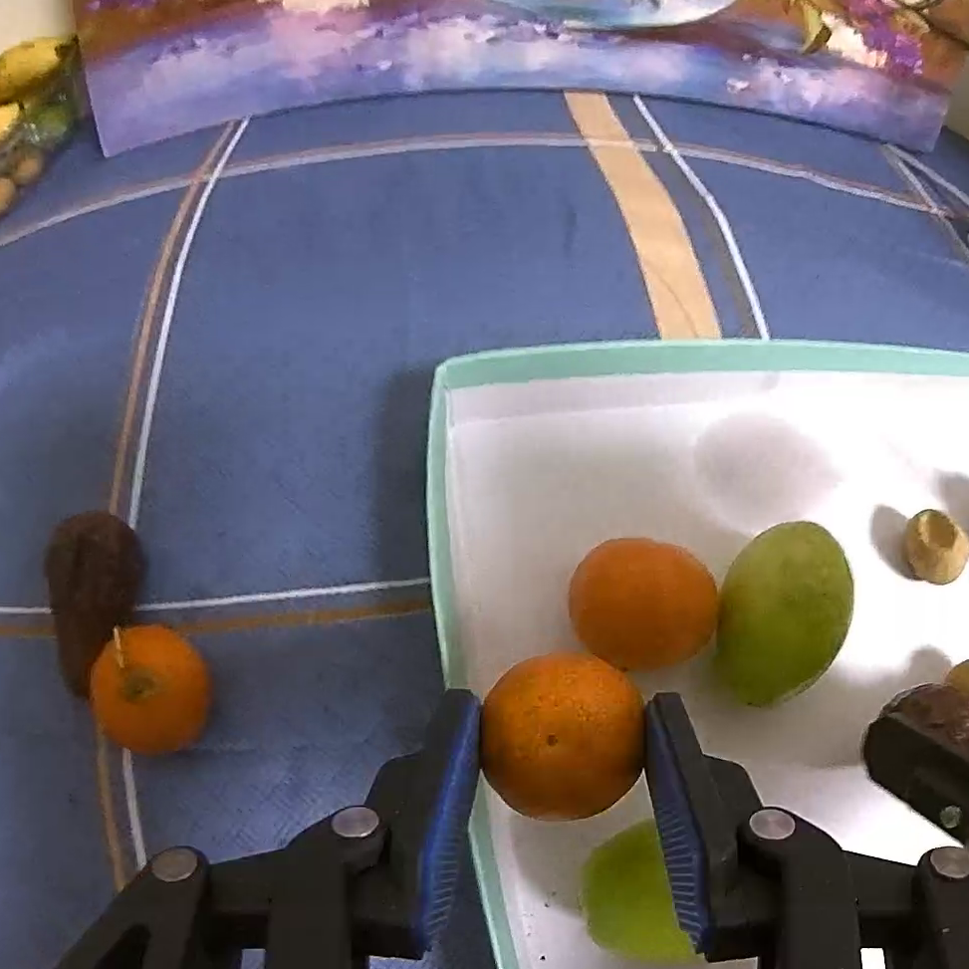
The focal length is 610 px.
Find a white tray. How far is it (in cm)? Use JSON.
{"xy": [691, 444], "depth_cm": 19.8}
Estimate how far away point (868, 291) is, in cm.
24.4
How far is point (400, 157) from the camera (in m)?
0.244
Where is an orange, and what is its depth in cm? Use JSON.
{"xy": [564, 718], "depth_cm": 10.7}
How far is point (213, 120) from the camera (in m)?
0.252
